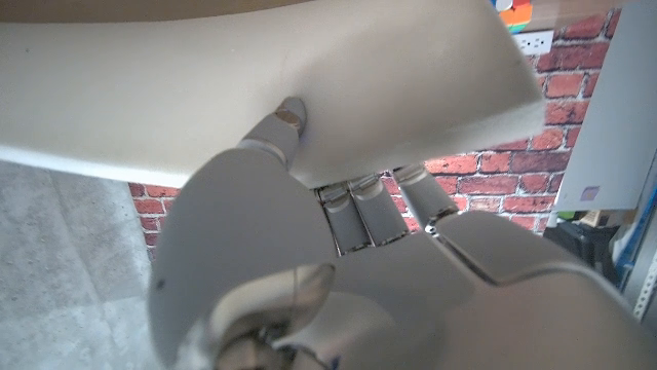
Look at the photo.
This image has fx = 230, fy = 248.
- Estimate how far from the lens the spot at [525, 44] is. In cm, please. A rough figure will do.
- Close to 56 cm.
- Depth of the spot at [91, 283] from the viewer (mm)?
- Roughly 852 mm.
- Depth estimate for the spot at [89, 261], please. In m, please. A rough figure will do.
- Somewhere near 0.85 m.
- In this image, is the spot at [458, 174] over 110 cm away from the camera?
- no
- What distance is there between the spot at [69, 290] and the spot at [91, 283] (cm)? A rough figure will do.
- About 7 cm, straight-line.
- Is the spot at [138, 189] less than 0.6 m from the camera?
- no
